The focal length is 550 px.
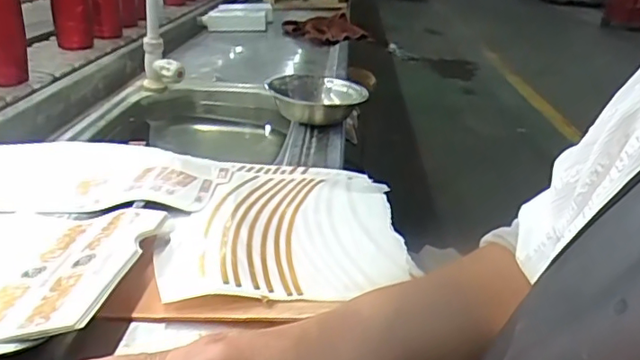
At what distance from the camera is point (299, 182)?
66.8cm

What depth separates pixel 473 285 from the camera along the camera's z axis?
32.8 centimetres

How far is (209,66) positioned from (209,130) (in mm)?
492

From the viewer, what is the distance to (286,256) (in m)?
0.510

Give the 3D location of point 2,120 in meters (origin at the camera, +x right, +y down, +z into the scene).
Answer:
(-0.466, -0.088, 0.808)

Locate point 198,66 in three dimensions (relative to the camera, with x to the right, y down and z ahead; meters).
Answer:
(-0.299, -0.279, 1.351)

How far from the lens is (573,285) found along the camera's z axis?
22.5 cm

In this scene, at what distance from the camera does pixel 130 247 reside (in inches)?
18.95

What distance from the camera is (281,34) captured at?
1.649m

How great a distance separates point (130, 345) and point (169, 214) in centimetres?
16.5

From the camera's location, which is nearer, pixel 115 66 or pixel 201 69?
pixel 115 66

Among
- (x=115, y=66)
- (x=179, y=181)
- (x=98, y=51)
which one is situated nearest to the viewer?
(x=179, y=181)

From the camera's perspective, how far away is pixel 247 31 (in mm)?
1867

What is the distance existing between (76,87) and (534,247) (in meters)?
0.848

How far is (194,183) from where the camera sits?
628mm

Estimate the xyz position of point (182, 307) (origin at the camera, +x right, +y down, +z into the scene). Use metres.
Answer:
(-0.110, 0.102, 0.441)

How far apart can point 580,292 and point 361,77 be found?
82.60 inches

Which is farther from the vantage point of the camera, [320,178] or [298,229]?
[320,178]

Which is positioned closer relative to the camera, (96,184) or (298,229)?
(298,229)

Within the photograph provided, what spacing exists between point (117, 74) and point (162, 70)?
15.6 cm

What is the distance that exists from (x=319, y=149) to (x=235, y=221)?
0.822 ft

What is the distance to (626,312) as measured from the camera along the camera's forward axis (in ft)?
0.540

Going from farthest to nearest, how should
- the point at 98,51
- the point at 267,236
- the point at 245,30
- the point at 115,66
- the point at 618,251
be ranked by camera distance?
the point at 245,30, the point at 98,51, the point at 115,66, the point at 267,236, the point at 618,251
